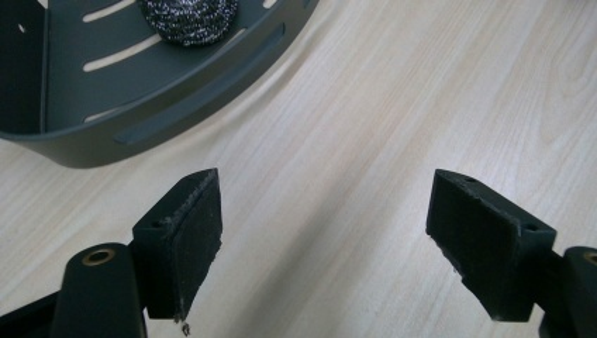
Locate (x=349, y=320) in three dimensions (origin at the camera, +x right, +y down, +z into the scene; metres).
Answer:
(0.025, 0.075, 0.151)

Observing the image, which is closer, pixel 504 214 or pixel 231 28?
pixel 504 214

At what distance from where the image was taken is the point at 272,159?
0.176m

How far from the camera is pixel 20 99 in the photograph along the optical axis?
0.554 ft

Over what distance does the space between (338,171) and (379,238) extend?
1.69 inches

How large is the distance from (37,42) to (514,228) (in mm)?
265

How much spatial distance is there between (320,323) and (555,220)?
0.140 metres

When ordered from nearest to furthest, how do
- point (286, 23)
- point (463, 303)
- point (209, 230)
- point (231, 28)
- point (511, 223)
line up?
point (511, 223)
point (209, 230)
point (463, 303)
point (286, 23)
point (231, 28)

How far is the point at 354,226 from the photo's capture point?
0.165m

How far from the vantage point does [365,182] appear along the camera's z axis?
17.2 centimetres

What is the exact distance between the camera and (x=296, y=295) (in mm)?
154

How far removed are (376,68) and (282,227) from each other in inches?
4.62

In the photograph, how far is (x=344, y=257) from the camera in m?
0.160

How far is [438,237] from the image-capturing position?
9.5 centimetres

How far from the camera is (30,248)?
16.0cm

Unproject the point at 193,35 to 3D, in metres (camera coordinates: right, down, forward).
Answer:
(-0.064, -0.081, 0.185)

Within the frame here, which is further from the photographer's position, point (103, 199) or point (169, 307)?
point (103, 199)

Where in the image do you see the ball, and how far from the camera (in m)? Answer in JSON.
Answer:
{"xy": [189, 20], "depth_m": 0.175}
